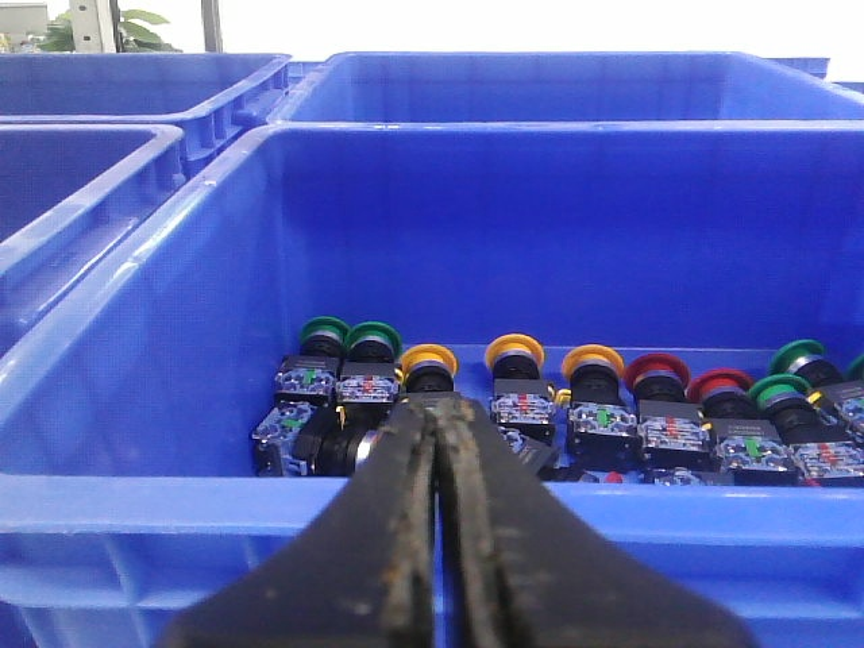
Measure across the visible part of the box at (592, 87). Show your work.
True size ≈ 41.2 cm
Edge pixels: (296, 87), (833, 87)
Size in pixels = 833 - 296 = 537 px
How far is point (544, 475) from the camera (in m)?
0.34
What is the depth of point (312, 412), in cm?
36.5
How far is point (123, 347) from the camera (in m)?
0.23
